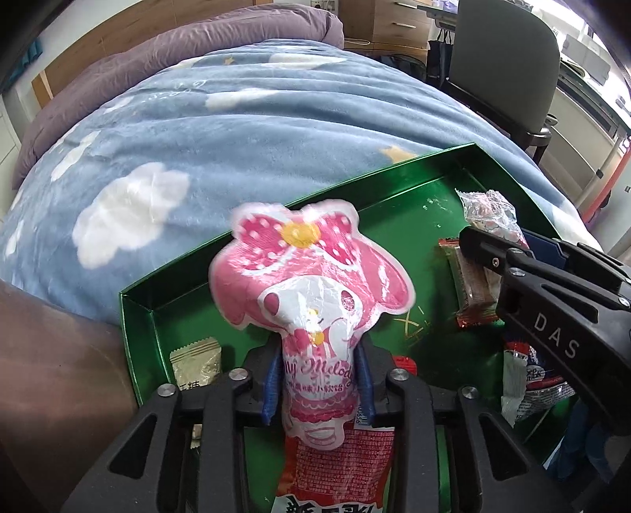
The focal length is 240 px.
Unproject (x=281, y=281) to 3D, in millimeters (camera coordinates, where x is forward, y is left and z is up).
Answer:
(98, 15, -6)

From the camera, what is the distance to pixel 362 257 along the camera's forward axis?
11.7cm

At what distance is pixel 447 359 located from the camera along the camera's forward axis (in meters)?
0.12

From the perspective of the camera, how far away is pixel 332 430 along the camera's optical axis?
0.08 m

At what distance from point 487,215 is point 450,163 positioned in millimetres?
78

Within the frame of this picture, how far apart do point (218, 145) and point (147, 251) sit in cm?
12.1

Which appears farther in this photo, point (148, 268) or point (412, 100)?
point (412, 100)

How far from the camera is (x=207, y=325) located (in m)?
0.13

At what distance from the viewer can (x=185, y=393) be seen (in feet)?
0.22

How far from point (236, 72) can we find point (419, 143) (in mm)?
397

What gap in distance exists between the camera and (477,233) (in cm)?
11.2

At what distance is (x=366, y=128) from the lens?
21.1cm

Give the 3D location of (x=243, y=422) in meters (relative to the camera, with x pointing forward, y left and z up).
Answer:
(0.063, 0.023, -0.049)

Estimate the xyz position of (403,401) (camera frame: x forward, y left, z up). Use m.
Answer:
(0.062, -0.026, -0.041)

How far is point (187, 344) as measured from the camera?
0.13m

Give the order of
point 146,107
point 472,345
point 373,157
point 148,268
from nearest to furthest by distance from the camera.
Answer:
point 472,345 < point 148,268 < point 373,157 < point 146,107

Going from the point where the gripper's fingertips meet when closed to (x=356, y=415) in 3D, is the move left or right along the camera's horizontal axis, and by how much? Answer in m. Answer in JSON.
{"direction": "right", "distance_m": 0.020}

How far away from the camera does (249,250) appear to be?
108 mm

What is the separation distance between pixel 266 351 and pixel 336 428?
44 millimetres

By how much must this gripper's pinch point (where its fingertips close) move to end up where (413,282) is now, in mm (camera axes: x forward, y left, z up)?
(9, -59, 25)

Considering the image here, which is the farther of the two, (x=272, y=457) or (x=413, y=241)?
(x=413, y=241)

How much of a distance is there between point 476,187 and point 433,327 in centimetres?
13.9

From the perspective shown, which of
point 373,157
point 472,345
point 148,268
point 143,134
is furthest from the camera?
point 143,134

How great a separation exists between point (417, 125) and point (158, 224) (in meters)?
0.26

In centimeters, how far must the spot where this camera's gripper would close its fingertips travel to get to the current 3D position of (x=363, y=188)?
9.1

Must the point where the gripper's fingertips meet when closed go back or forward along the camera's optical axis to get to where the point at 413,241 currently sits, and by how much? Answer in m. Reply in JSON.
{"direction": "forward", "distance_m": 0.022}

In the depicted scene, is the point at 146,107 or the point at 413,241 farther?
the point at 146,107
